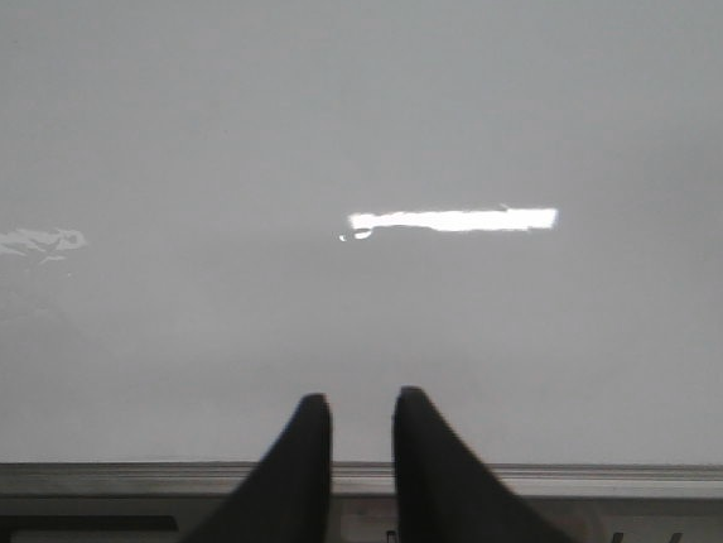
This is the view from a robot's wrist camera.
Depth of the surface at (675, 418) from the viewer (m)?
Approx. 0.339 m.

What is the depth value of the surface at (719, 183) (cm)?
Approx. 32.3 cm.

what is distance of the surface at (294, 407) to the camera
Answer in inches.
Approx. 13.9 in.

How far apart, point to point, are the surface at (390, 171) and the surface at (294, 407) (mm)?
Approx. 144 mm.

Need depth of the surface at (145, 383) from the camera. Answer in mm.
Approx. 358 mm.

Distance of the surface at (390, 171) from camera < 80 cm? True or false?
True.

